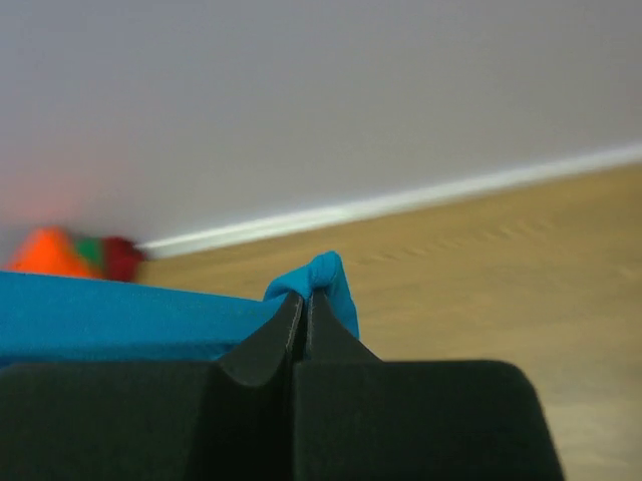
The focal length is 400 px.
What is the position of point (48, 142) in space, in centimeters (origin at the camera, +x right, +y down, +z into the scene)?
(-31.6, -11.5, 44.7)

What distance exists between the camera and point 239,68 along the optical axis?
1.191 feet

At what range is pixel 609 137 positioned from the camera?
1.491 feet

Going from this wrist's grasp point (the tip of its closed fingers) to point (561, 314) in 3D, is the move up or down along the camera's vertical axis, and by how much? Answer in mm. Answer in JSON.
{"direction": "down", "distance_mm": 55}

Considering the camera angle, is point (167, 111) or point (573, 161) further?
point (573, 161)

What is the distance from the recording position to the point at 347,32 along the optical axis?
33.2cm

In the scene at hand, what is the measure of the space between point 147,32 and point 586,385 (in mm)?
513

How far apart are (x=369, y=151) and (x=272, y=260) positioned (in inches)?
7.99

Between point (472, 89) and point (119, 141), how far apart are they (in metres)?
0.388

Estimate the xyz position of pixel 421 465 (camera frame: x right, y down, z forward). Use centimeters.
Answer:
(0.7, 1.6, 2.9)

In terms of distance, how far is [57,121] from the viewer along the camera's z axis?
0.418 metres

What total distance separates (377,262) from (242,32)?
299mm

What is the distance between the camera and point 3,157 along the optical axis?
1.540ft

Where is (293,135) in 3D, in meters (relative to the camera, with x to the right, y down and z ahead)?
(-0.034, -0.121, 0.444)

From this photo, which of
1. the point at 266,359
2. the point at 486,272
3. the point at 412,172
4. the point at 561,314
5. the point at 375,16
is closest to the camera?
the point at 266,359

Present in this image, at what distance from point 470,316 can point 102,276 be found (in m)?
0.529

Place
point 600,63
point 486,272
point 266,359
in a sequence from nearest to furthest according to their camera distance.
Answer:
1. point 266,359
2. point 600,63
3. point 486,272

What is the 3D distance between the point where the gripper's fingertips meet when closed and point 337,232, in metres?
0.393

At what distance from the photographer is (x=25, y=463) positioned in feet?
0.096

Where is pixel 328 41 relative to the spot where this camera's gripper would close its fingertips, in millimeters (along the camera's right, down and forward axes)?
(10, -194, 190)

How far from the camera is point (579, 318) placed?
1.317 feet

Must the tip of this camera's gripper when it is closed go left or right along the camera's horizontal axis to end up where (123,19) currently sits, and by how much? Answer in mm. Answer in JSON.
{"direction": "left", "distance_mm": 157}

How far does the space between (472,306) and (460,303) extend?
0.044 ft

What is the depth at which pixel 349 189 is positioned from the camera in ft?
1.767

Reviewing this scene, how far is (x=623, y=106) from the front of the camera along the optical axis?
0.413 meters

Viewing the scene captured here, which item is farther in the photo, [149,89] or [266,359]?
[149,89]
